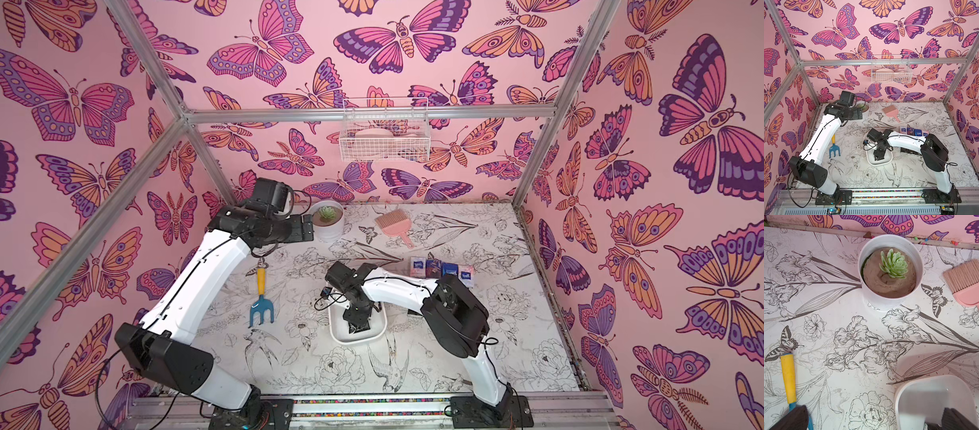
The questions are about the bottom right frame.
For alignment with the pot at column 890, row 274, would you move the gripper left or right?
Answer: Right.
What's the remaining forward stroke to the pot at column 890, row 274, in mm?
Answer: 230 millimeters.
